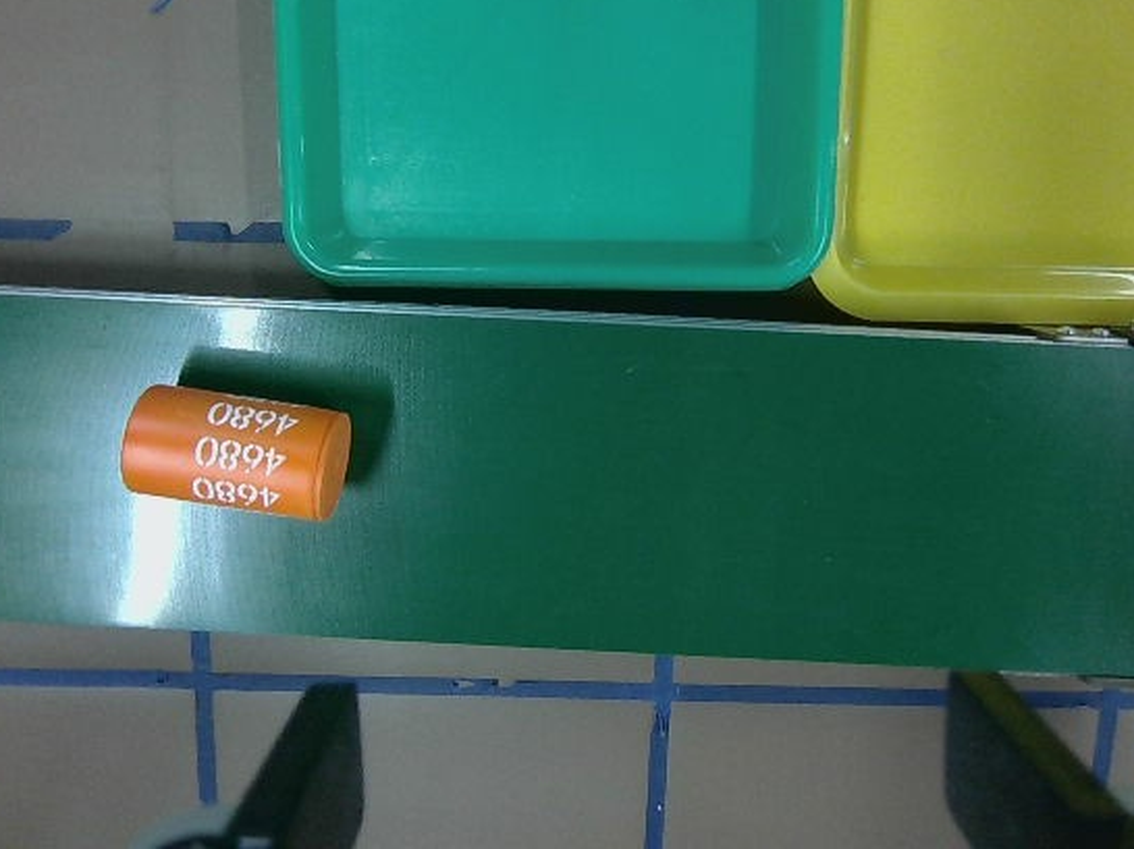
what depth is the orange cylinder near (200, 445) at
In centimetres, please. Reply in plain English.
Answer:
The orange cylinder near (200, 445) has a depth from the camera of 39.2 centimetres.
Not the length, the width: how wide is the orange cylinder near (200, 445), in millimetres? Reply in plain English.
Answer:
A grasp on the orange cylinder near (200, 445) requires a jaw opening of about 44 millimetres.
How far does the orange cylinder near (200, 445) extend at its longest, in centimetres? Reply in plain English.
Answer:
A ruler laid along the orange cylinder near (200, 445) would read about 8.8 centimetres.
